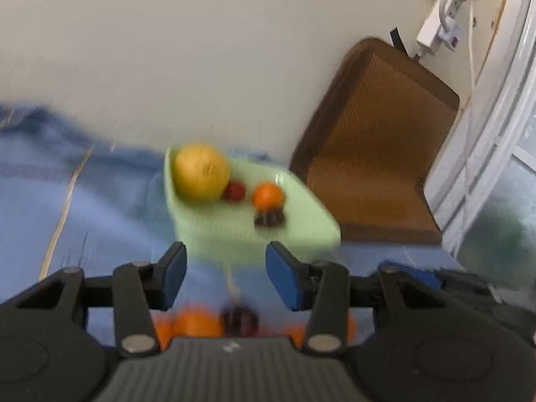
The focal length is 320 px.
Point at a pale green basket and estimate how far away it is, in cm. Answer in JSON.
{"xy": [217, 231], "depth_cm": 24.1}
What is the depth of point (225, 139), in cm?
43.7
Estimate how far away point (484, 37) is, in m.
0.47
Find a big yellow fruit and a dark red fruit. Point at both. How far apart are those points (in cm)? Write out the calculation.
Big yellow fruit: pixel (201, 172), depth ≈ 33.2 cm
Dark red fruit: pixel (236, 191), depth ≈ 38.4 cm
Difference in the image plane ≈ 4.4 cm
Depth difference = 38.4 - 33.2 = 5.2 cm
Total distance = sqrt(difference in the image plane^2 + depth difference^2) = sqrt(4.4^2 + 5.2^2) = 6.8 cm
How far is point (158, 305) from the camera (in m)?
0.10
